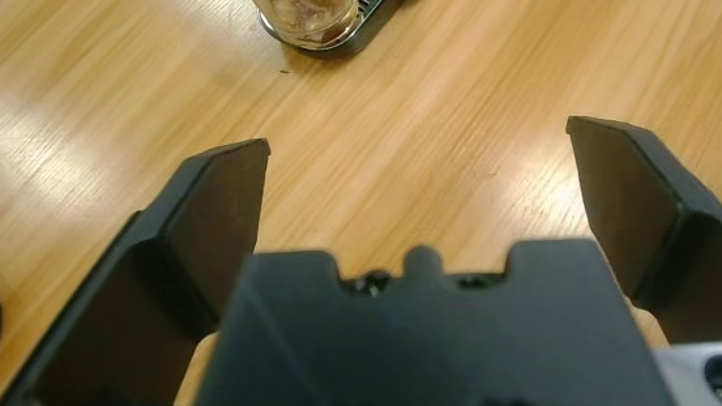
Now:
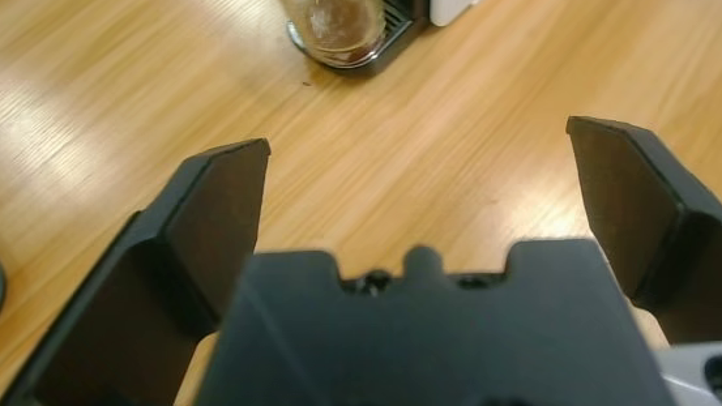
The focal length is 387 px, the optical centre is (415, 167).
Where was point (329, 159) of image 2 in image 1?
[316, 148]
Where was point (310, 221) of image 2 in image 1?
[302, 214]
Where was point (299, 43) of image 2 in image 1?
[270, 28]
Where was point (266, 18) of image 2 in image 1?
[237, 7]
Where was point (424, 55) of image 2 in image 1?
[406, 28]
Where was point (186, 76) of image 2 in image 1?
[159, 76]
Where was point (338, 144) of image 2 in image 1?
[324, 131]
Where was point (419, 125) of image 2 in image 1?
[407, 103]
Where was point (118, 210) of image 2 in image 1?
[105, 223]
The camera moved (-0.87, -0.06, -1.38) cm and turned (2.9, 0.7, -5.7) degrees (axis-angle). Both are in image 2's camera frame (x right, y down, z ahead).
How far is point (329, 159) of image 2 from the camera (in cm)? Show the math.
Match in image 1: (316, 148)
Lens distortion: small
Without the rotation = (316, 148) rotated by (-2.9, -0.7, 5.7) degrees = (313, 158)
Shift in x = 313 - 329 = -16 px
Pixels from centre = 313 - 415 = -102 px
Depth = (focal length * move right - pixels from centre * move ahead) / shift = (387 * (-0.87) - (-102) * (-1.38)) / (-16) = (-336.69 - 140.76) / (-16) = -477.45 / (-16) = 29.8 cm
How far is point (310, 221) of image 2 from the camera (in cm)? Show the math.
Match in image 1: (302, 214)
Lens distortion: small
Without the rotation = (302, 214) rotated by (-2.9, -0.7, 5.7) degrees = (291, 222)
Shift in x = 291 - 310 = -19 px
Pixels from centre = 291 - 415 = -124 px
Depth = (focal length * move right - pixels from centre * move ahead) / shift = (387 * (-0.87) - (-124) * (-1.38)) / (-19) = (-336.69 - 171.12) / (-19) = -507.81 / (-19) = 26.7 cm
